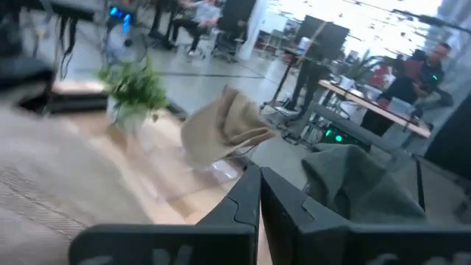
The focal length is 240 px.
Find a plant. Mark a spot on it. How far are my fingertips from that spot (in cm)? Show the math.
Where the fingertips would meet: at (259, 174), depth: about 10.9 cm
Plant: at (135, 88), depth: about 52.4 cm
Forward = object depth - fingertip depth = 52.4 - 10.9 = 41.5 cm
Right of the fingertips: about -23.4 cm
Down from the fingertips: about -11.8 cm
Straight-line distance = sqrt(forward^2 + right^2 + down^2) = sqrt(41.5^2 + (-23.4)^2 + (-11.8)^2) = 49.1 cm
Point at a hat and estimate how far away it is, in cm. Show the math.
Pixel: (224, 128)
Edges: (183, 146), (257, 107)
Size in the image = sqrt((257 - 183)^2 + (146 - 107)^2) = 84 px
True size: about 19.2 cm
Distance from the camera = focal length * true size / size in the image = 240 * 19.2 / 84 = 54.9 cm
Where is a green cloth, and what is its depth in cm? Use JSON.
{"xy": [352, 185], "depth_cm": 40.5}
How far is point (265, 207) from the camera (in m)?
0.090
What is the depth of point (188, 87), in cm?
346.7
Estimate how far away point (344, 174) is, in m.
0.402
